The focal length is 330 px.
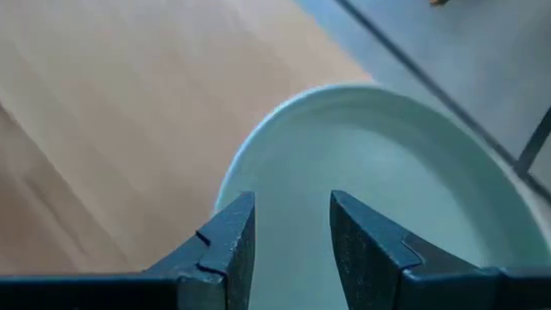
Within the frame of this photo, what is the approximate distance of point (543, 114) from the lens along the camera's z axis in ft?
6.527

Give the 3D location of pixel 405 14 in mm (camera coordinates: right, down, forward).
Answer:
(753, -815, 1917)

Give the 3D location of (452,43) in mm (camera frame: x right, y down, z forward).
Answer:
(1044, -662, 1965)

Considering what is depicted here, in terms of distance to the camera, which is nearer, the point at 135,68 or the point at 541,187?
the point at 135,68

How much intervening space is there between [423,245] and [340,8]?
1884mm

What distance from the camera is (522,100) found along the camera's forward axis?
77.88 inches

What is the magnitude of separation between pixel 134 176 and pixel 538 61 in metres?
2.750

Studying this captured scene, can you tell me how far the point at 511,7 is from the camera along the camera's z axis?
2.310 m

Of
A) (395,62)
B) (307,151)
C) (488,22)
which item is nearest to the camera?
(307,151)

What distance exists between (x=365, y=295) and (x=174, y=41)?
185 millimetres

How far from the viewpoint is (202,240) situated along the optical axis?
70 millimetres

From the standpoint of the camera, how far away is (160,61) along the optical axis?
0.646 ft

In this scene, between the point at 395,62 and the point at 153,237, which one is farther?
the point at 395,62

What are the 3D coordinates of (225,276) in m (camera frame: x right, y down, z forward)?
(-0.009, 0.021, 0.057)

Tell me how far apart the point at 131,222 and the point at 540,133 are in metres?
2.364

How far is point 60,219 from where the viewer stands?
28.0cm

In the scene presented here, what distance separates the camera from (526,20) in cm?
230.1

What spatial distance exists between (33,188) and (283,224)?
0.241 metres

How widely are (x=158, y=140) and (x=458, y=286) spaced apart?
6.37 inches

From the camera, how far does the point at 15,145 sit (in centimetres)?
28.9

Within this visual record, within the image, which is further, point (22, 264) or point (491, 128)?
point (491, 128)

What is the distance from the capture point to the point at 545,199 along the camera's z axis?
1.714 metres

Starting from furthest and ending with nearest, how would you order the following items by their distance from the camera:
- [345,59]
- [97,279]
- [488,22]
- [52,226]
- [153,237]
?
1. [488,22]
2. [52,226]
3. [345,59]
4. [153,237]
5. [97,279]
